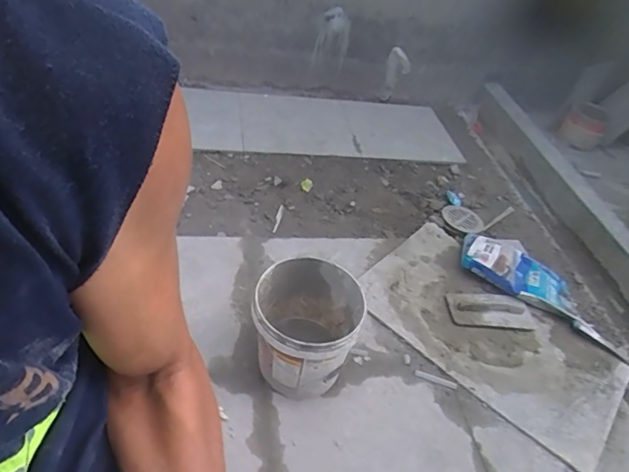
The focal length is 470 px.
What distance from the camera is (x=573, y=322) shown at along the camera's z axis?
5.164 feet

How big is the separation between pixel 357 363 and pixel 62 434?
120.3cm

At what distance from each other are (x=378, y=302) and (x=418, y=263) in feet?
0.834

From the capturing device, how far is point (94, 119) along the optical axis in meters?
0.180

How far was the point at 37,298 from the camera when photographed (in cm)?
20.1

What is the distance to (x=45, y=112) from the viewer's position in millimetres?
171

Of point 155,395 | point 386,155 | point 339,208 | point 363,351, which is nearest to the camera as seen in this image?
point 155,395

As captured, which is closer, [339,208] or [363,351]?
[363,351]

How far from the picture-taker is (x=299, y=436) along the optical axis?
126.0cm

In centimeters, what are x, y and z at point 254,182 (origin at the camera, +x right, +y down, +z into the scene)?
(-26.8, -24.2, 210.2)

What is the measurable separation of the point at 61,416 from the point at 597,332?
1.700 metres

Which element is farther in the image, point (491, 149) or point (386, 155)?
point (491, 149)

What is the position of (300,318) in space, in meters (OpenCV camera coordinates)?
(-0.043, 0.257, 1.452)

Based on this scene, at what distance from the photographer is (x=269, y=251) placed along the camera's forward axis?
1.782m

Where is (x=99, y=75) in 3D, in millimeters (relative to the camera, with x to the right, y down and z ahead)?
(-82, -61, 178)

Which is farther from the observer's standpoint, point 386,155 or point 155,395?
point 386,155

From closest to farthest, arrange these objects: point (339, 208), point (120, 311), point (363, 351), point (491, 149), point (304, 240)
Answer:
point (120, 311) < point (363, 351) < point (304, 240) < point (339, 208) < point (491, 149)

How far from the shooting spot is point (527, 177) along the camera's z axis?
235.8 centimetres

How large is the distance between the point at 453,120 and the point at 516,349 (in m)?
1.630

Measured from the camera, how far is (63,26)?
0.170 m

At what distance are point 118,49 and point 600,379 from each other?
66.27 inches

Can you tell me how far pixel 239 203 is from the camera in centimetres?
199.3

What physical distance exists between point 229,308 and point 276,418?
0.408m
